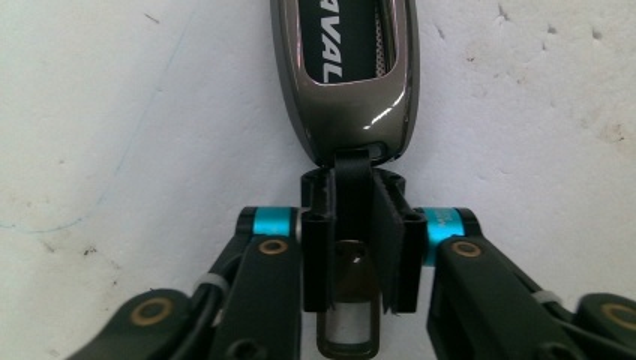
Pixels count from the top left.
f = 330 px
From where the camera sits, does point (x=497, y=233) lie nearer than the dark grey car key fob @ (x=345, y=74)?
no

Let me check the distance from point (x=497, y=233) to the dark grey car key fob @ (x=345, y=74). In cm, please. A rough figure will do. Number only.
8

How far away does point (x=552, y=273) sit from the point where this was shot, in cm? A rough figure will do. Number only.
11

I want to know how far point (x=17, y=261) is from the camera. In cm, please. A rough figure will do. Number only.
12

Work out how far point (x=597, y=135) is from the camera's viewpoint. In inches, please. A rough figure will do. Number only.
4

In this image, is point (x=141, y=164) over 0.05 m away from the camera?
yes

